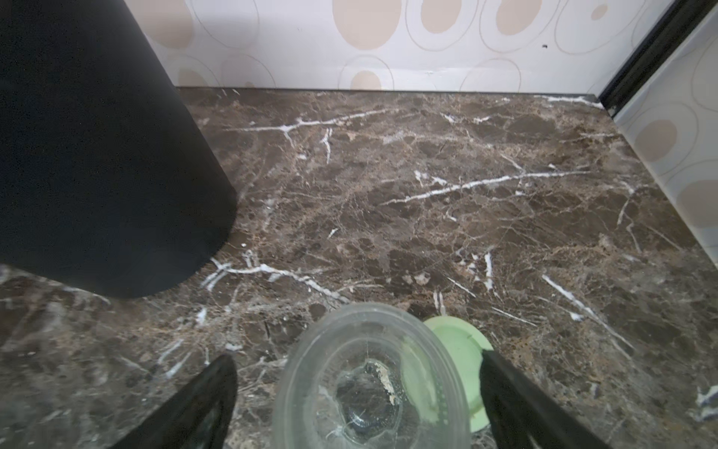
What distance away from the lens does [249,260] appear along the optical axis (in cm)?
27.7

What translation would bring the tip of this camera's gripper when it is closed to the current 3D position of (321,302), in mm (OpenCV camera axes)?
(-37, 24, 156)

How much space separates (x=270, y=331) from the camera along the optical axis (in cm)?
23.9

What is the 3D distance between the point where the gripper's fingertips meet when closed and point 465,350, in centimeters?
16.1

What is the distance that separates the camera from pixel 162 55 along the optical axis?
0.453 meters

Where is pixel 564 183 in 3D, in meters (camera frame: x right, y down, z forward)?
(0.264, -0.047, 0.321)

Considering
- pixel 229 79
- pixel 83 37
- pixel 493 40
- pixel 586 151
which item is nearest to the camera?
pixel 83 37

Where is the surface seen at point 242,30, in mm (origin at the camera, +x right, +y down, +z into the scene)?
(-190, -297, 416)

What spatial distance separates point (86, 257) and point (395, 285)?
257 millimetres

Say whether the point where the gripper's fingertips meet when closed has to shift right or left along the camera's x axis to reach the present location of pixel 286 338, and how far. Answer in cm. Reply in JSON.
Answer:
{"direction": "left", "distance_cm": 6.7}

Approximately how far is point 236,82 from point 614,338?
63.6 cm

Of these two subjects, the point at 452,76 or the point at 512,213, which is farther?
the point at 452,76

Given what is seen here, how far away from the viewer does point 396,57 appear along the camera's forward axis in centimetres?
43.0

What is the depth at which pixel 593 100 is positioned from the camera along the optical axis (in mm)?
405

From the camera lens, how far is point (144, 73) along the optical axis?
17.6 centimetres

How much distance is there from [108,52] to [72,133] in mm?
50

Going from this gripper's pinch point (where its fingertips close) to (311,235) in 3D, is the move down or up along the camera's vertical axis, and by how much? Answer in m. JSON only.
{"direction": "up", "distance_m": 0.037}

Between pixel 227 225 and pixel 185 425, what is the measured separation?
0.813ft

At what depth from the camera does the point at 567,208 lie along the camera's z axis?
0.987 feet

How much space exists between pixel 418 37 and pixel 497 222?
0.308 m

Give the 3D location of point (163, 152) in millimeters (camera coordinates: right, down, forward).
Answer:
(-151, -51, 194)

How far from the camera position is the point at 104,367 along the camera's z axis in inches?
8.91

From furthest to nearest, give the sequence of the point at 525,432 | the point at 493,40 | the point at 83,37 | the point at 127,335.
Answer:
the point at 493,40, the point at 127,335, the point at 83,37, the point at 525,432

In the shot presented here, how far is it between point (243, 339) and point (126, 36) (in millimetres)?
231

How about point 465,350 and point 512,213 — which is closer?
point 465,350

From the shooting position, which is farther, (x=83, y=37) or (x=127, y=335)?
(x=127, y=335)

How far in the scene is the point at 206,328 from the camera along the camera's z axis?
24.1 cm
